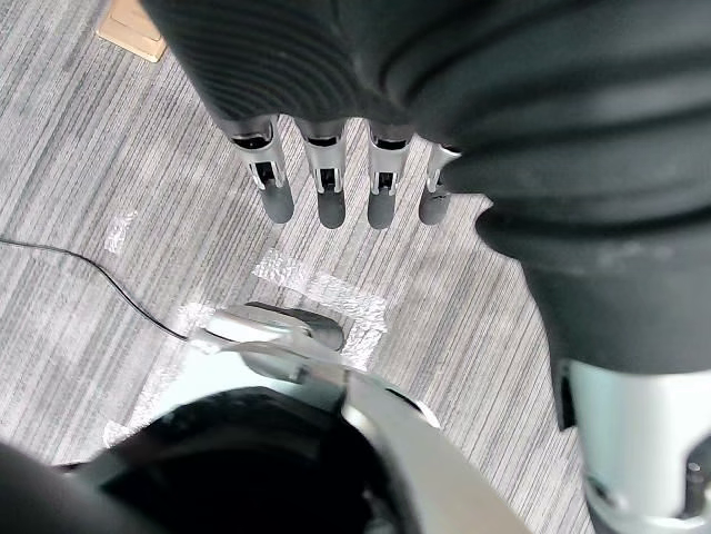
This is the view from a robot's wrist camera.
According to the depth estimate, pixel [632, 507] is 5.7 centimetres from the camera.
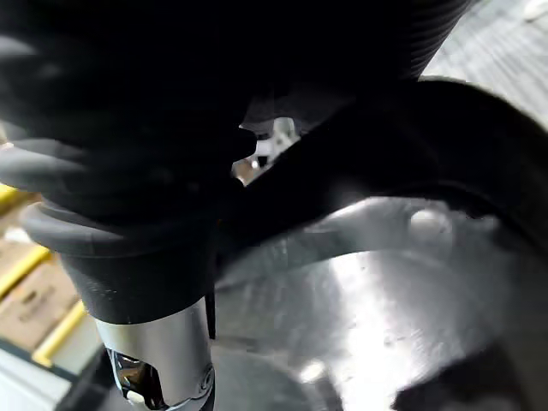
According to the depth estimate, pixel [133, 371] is 7.3 centimetres from the camera.
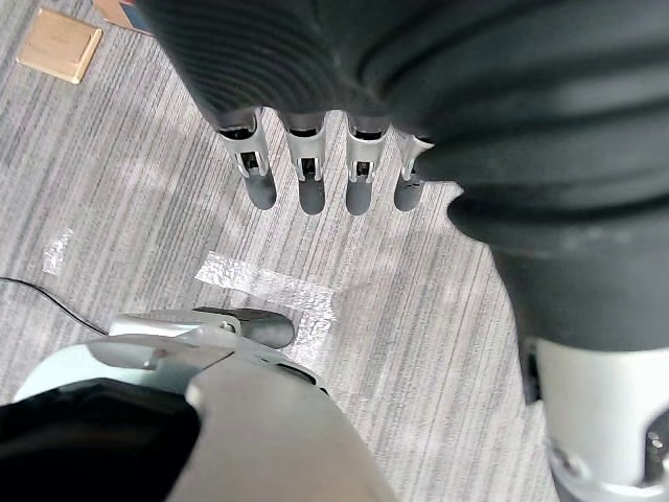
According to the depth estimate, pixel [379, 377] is 59.6 centimetres from the camera.
